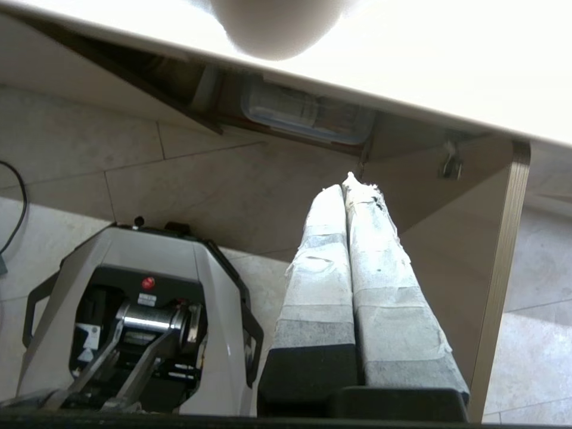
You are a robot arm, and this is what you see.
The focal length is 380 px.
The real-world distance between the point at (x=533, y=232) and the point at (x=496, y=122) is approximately 116 centimeters.
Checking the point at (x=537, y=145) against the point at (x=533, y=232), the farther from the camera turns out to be the point at (x=533, y=232).
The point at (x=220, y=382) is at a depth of 100 centimeters.
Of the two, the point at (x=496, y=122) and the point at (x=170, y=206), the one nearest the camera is the point at (x=496, y=122).
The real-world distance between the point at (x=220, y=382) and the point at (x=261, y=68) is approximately 93 centimeters.
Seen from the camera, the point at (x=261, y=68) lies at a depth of 26 centimeters.
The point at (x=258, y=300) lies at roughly 124 centimeters from the camera.
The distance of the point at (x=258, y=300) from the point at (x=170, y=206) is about 40 centimeters.
